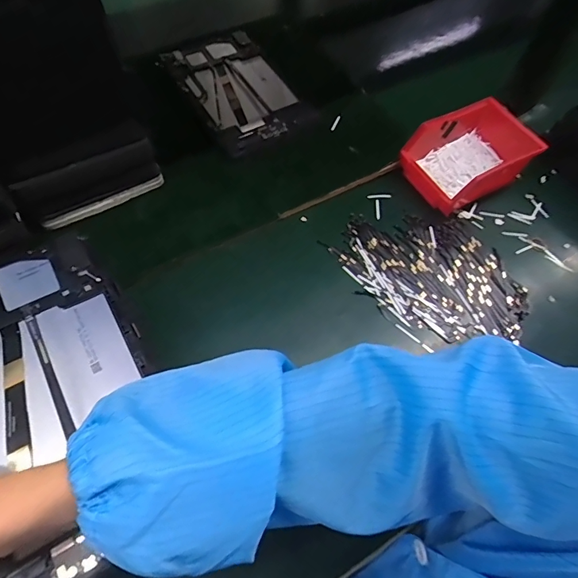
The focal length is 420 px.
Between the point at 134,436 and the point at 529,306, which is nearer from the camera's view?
the point at 134,436

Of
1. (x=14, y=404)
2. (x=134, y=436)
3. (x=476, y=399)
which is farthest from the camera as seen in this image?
(x=14, y=404)

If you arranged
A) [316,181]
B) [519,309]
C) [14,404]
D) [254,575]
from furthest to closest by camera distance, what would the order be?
[316,181] > [519,309] > [254,575] > [14,404]

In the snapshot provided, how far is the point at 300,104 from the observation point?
0.62m

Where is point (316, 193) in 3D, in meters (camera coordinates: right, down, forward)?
(0.037, -0.125, 0.548)

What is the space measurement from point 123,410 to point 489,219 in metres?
0.51

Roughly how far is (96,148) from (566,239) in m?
0.58

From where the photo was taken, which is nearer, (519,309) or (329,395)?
(329,395)

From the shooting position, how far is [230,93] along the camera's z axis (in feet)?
2.06

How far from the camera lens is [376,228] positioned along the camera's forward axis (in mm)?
535

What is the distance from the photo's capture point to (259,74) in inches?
25.35

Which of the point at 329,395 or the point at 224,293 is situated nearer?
the point at 329,395

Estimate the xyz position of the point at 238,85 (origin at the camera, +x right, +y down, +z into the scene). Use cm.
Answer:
(-7.8, -31.2, 63.7)

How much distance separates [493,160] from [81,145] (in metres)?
0.52

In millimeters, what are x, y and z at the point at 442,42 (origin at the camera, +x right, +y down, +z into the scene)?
(292, -469, 794)

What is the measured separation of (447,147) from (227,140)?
0.999ft

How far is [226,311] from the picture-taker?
48.6 cm

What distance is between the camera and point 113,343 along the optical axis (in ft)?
1.04

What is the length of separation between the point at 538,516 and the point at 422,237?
0.36 meters

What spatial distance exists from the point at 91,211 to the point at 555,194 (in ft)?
1.96

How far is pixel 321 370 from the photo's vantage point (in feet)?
0.81

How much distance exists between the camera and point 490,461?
0.765ft

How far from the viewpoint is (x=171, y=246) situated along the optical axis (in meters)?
0.51
